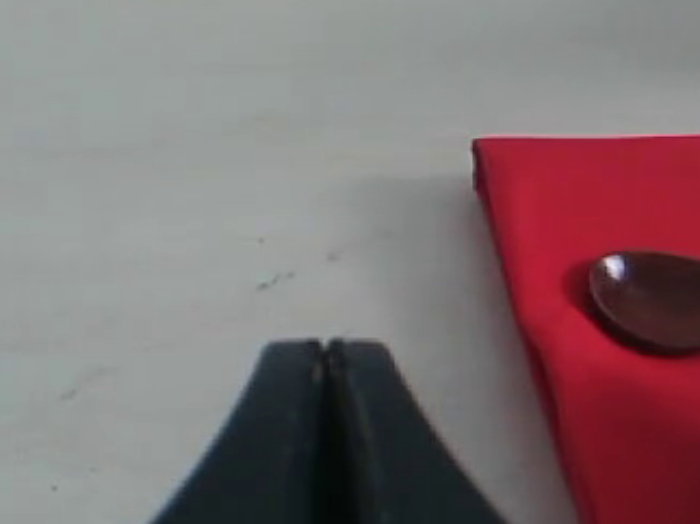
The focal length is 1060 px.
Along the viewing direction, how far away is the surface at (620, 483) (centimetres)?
It's roughly 31.2 cm from the lens.
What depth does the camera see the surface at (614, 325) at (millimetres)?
Somewhere near 354 mm.
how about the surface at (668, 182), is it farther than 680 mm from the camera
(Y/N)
N
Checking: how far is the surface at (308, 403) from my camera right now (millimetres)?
Close to 102 mm.
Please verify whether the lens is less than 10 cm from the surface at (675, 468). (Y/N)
N
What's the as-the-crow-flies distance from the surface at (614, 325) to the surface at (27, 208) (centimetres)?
Estimated: 22.9 cm.
